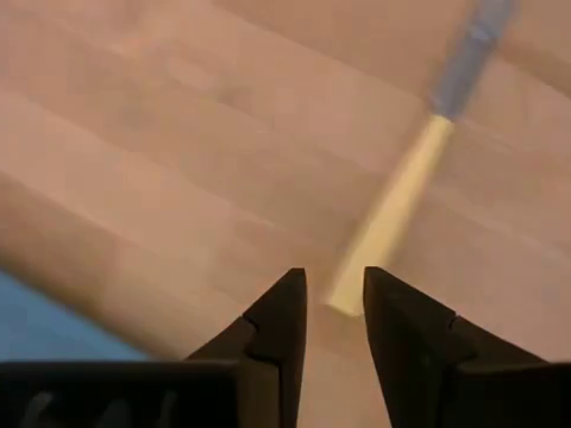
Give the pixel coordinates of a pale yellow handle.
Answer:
(396, 208)

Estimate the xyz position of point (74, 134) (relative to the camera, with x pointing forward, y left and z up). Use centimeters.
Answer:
(23.0, 12.5, 4.7)

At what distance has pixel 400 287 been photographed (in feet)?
0.288

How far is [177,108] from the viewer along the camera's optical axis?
22.1 cm

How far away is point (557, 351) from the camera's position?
19.2 centimetres

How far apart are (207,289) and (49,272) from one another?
3.87 inches

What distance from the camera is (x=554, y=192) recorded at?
193 mm

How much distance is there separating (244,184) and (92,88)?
0.109 metres

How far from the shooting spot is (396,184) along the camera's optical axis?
20.4 centimetres

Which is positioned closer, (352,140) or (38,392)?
(38,392)

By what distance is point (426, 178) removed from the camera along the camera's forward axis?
7.94 inches

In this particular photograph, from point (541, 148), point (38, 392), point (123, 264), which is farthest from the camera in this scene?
point (123, 264)

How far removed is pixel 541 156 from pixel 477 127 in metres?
0.036

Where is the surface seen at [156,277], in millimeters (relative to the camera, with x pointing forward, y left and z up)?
(223, 74, -37)

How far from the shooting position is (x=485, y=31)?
197mm

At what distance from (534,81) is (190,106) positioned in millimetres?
185

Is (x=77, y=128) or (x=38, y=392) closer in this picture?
(x=38, y=392)

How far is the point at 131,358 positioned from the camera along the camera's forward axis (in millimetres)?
206
